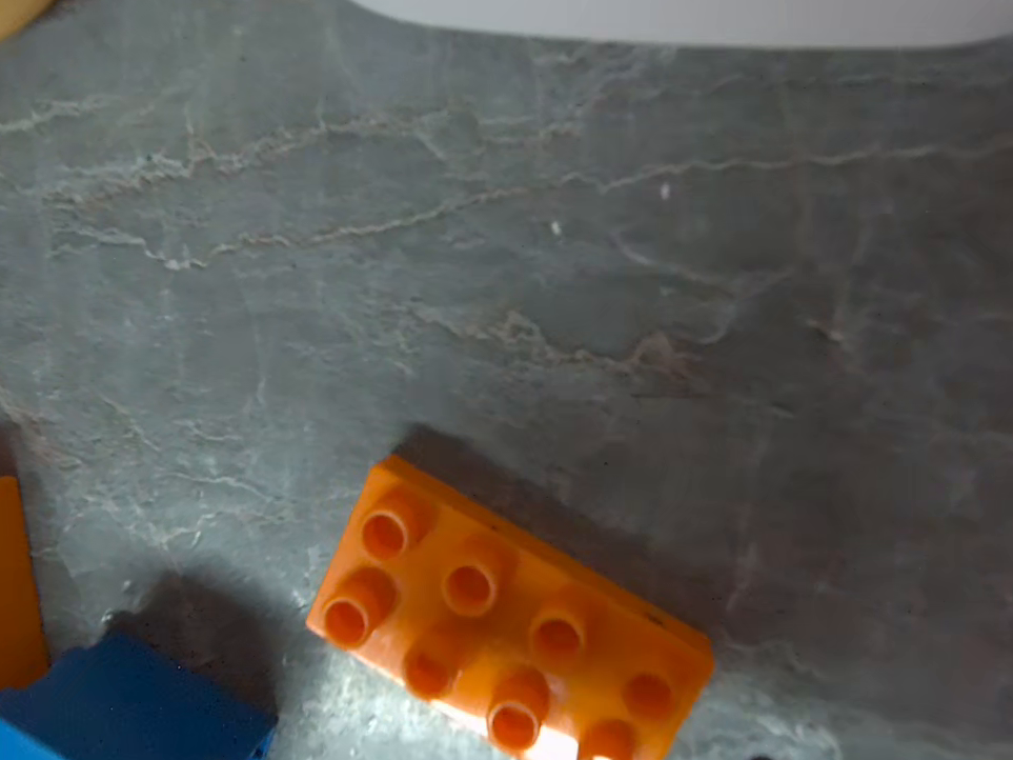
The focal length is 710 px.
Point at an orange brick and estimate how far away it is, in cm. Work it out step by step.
Location: (451, 601)
Edge pixels: (341, 543), (673, 736)
Apparent size = √((673 - 341)² + (736 - 543)²) = 384 px
Real size ≈ 6.2 cm
Depth = focal length × real size / apparent size = 710 × 6.2 / 384 = 11.5 cm
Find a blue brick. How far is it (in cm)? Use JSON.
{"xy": [101, 742], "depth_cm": 12.1}
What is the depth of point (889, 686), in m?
0.116
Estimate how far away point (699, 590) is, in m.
0.121
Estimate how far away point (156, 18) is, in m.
0.130
